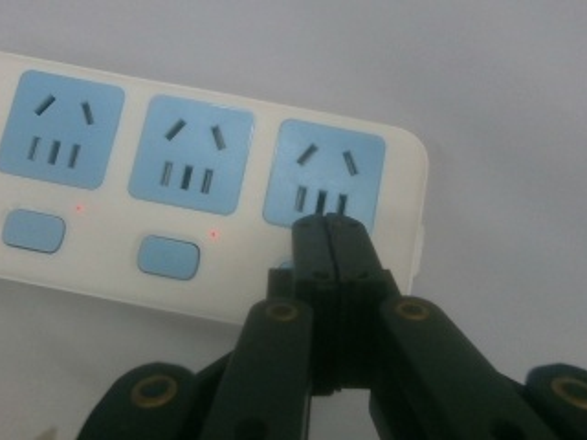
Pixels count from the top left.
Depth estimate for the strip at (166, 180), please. About 12.2 cm.
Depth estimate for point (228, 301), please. About 11.8 cm.
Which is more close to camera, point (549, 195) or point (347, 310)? Point (347, 310).
